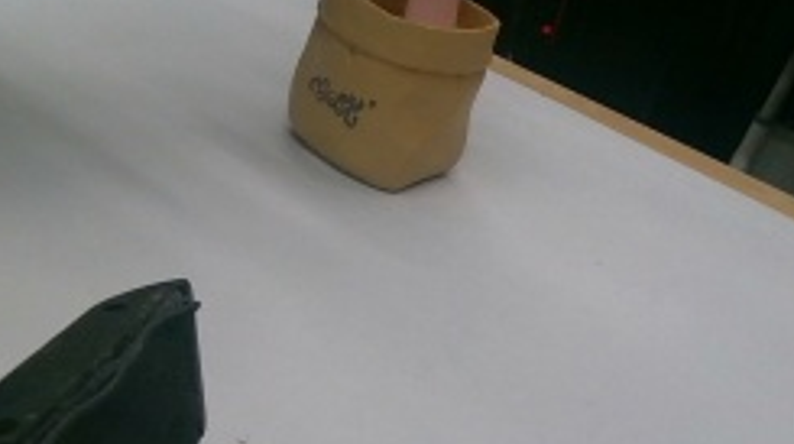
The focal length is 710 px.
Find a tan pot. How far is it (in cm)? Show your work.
Position in the image: (390, 72)
Endpoints: (306, 51), (468, 107)
Span in the image = sqrt((468 - 306)^2 + (107 - 51)^2) = 171 px
Real span: about 7.4 cm
Distance from the camera = focal length * real span / span in the image = 710 * 7.4 / 171 = 30.7 cm
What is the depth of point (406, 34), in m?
0.28
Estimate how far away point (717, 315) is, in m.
0.30
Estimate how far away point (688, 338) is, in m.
0.28
